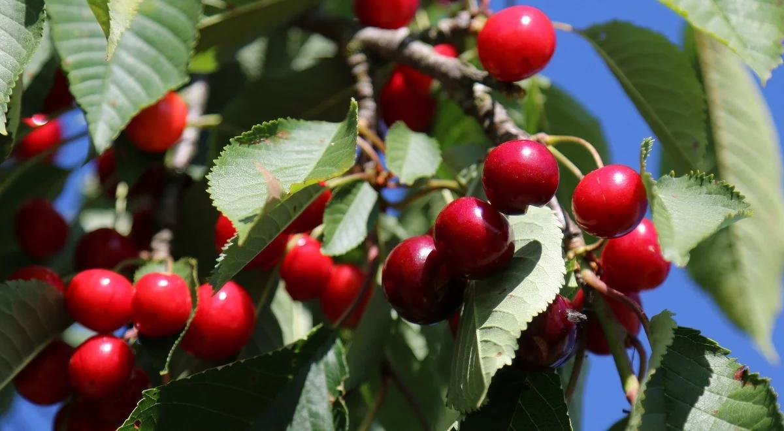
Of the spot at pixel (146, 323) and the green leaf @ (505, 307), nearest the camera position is the green leaf @ (505, 307).
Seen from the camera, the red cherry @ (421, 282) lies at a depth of 315 millimeters.
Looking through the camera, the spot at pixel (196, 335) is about 351 millimeters away.
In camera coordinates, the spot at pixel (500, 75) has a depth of 373 millimeters.
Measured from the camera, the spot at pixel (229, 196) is 307 millimeters away.
